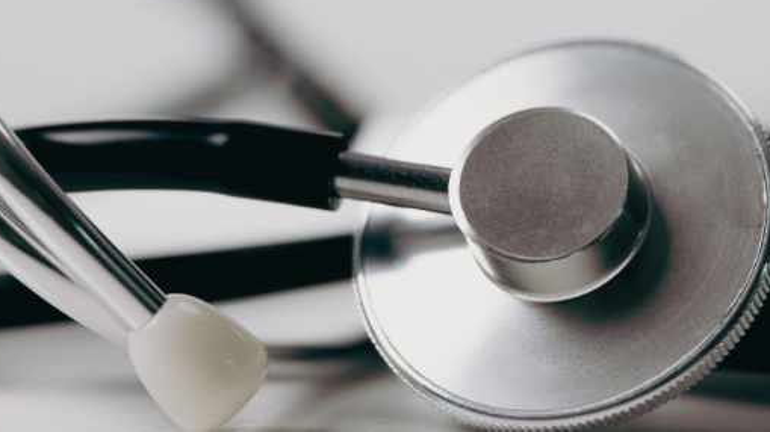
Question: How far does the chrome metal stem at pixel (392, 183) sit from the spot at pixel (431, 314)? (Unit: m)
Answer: approx 0.017 m

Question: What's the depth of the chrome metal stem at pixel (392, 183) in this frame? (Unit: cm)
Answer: Somewhere near 22.0 cm.

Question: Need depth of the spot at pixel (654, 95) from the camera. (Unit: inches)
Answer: That's 9.3 in.

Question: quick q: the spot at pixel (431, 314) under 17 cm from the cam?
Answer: No

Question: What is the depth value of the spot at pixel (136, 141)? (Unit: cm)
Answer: The camera is 23.1 cm from the spot at pixel (136, 141).

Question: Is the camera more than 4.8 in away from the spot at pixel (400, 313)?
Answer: Yes

